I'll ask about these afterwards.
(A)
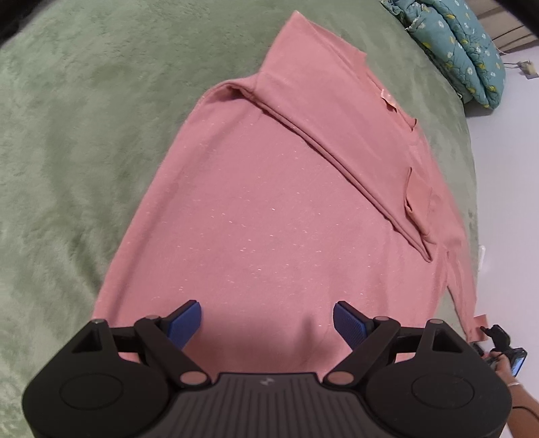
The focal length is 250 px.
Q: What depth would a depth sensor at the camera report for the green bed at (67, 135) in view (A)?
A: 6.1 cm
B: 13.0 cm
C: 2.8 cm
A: B
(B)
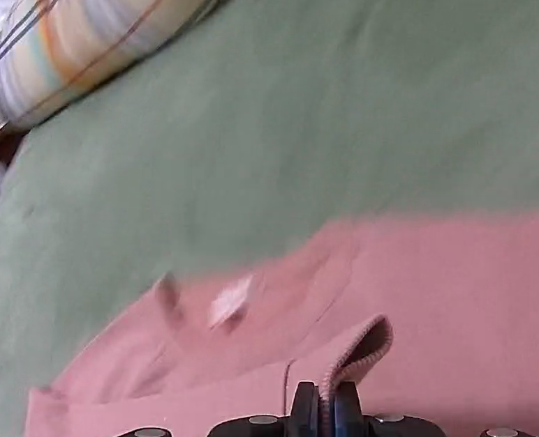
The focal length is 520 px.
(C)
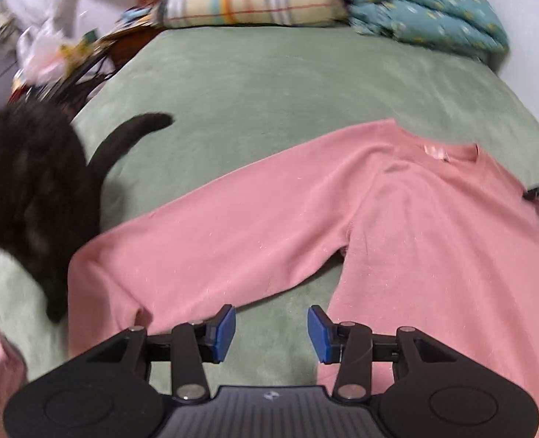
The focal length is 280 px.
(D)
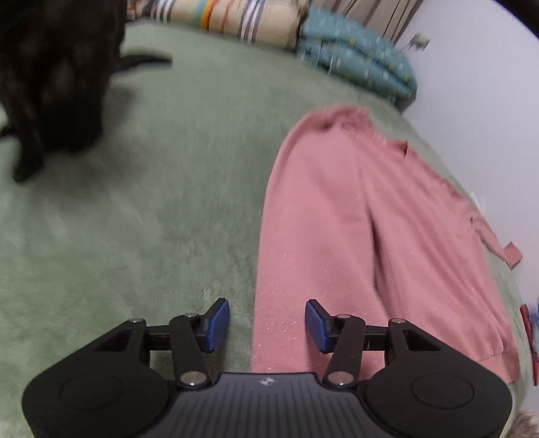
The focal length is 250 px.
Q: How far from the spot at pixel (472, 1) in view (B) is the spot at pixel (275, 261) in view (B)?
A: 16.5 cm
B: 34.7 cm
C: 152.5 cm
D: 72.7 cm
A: B
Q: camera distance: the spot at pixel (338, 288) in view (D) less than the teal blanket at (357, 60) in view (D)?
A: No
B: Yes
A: B
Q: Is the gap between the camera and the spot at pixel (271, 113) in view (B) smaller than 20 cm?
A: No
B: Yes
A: A
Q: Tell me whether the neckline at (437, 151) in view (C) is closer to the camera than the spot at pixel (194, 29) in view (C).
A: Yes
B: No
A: A
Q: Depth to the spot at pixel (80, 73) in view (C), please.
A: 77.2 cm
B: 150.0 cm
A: A
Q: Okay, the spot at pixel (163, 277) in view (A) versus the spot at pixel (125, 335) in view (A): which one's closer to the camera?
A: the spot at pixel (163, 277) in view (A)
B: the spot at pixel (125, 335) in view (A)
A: B
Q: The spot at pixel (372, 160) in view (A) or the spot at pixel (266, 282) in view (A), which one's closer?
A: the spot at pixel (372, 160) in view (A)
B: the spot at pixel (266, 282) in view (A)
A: B
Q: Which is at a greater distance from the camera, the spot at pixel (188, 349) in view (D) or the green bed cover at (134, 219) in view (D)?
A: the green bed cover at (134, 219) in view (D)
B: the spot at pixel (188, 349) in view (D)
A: A
